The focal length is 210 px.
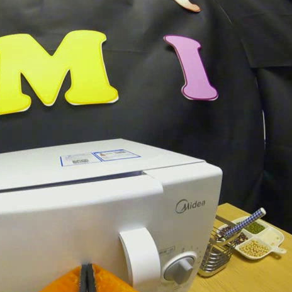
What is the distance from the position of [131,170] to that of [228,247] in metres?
0.27

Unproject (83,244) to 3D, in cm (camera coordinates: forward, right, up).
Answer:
(11.3, -3.9, -7.4)

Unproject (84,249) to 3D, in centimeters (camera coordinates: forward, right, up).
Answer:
(11.4, -3.8, -7.9)

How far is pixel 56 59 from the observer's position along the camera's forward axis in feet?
1.47

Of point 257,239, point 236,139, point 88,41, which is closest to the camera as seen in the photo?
point 257,239

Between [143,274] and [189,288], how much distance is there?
0.488 ft

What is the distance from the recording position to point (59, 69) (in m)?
0.45

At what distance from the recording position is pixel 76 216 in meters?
0.11

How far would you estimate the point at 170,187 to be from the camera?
13.8 centimetres

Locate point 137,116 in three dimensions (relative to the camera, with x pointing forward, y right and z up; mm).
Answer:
(542, -22, 92)

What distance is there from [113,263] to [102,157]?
0.390 ft

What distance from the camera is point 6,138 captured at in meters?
0.39

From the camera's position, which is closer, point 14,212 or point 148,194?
point 14,212

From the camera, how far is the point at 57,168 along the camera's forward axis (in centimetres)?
15.9

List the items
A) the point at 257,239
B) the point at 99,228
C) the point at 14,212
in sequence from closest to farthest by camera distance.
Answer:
1. the point at 14,212
2. the point at 99,228
3. the point at 257,239

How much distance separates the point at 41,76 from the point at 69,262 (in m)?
0.48

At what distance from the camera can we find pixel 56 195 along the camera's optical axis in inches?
4.23

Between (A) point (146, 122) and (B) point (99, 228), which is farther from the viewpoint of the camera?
(A) point (146, 122)

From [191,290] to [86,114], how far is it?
0.48 metres

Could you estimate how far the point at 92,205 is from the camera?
0.370 feet

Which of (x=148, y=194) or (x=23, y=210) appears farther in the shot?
(x=148, y=194)

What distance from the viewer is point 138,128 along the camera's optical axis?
543 mm

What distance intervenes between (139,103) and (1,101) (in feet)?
1.18
